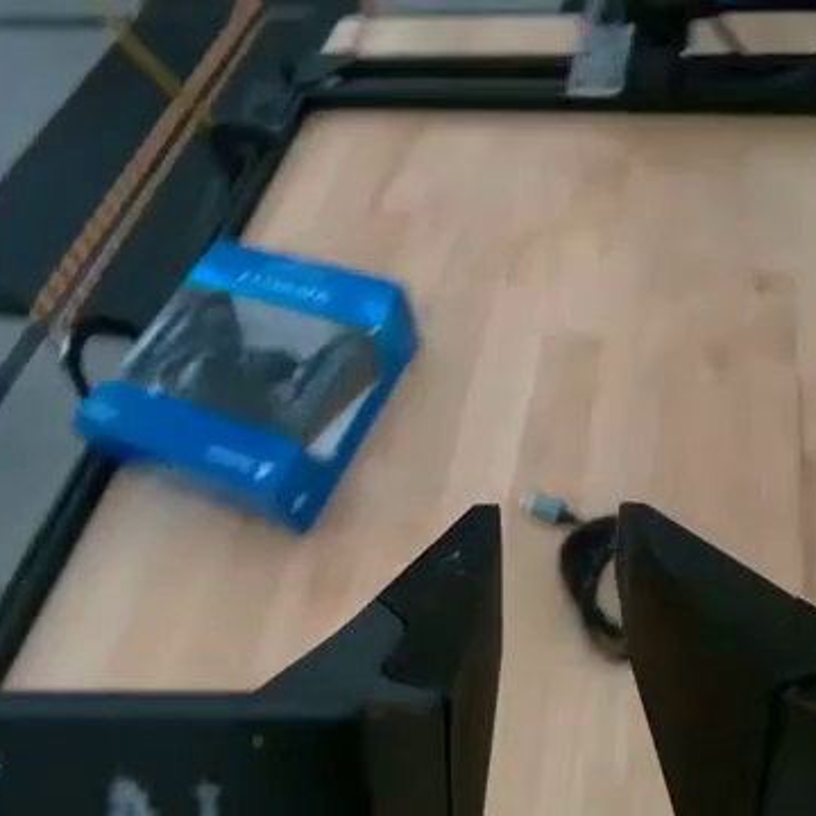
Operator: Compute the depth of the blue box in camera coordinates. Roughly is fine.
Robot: approximately 51 cm
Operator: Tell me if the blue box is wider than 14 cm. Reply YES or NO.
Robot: YES
